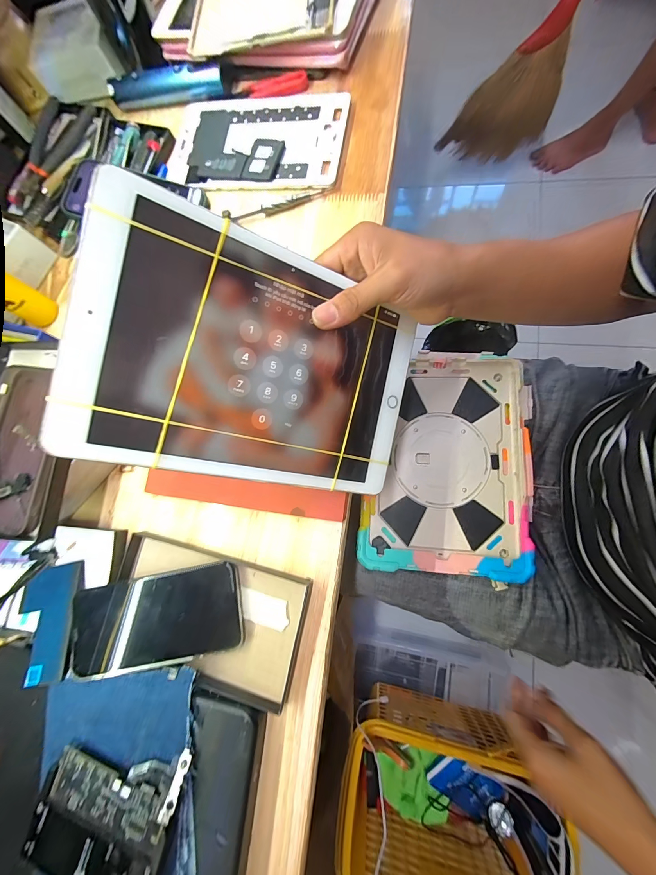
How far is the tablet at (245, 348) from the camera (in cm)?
22.6
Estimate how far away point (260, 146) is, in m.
0.36
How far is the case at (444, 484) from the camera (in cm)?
36.9
